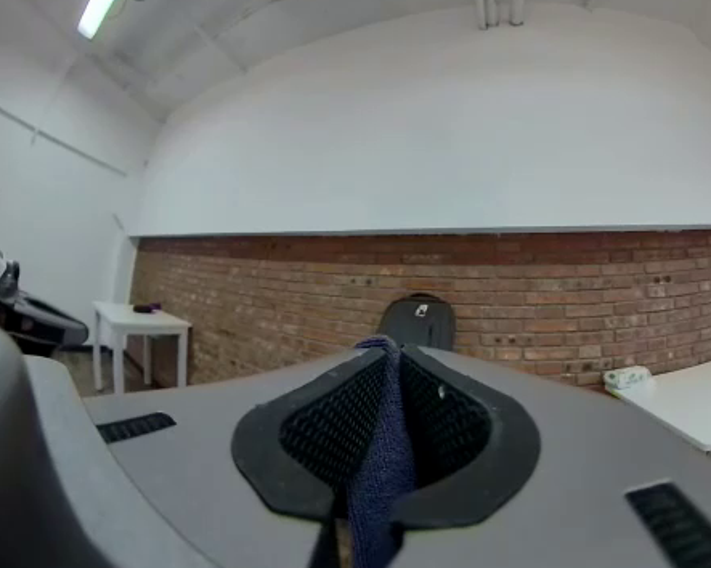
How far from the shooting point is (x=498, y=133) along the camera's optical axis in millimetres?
790

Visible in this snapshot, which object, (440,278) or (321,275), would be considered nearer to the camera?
(440,278)

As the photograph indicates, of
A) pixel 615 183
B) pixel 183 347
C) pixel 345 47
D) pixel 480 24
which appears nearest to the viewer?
pixel 615 183

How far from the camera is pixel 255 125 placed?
1.489 meters

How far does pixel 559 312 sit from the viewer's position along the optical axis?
813 mm

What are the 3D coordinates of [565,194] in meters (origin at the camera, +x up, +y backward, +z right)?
(0.312, -0.685, 0.811)

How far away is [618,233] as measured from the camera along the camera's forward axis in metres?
0.685

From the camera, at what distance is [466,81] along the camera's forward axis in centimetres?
84.8

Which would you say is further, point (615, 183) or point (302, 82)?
point (302, 82)

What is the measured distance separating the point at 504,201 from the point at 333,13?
188.6 cm

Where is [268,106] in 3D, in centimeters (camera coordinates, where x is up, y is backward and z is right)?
(126.3, -146.5, -69.1)

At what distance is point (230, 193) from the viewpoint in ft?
4.943

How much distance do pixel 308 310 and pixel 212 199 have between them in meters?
1.103

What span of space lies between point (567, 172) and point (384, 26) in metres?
1.607

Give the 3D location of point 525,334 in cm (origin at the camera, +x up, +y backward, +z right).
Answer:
(-23.9, -87.3, 68.8)

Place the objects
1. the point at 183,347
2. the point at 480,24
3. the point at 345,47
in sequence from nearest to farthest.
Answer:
the point at 480,24 < the point at 345,47 < the point at 183,347

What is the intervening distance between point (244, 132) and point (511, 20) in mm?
1979

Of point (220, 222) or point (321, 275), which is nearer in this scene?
point (321, 275)

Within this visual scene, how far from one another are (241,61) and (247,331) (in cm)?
240.9

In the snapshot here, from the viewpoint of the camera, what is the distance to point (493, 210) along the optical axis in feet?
2.674

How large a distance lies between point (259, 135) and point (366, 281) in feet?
4.164

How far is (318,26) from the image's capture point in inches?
49.37

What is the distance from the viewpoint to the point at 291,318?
1.375m
